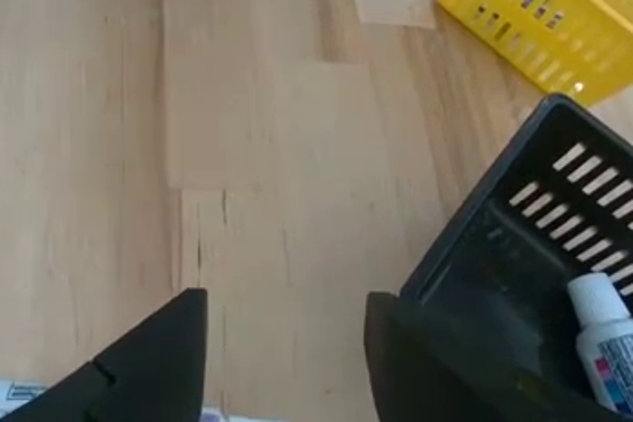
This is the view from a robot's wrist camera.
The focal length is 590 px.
whats the distance gripper tips -> the black slatted plastic bin at pixel <630, 299>
A. 130 mm
B. 189 mm
B
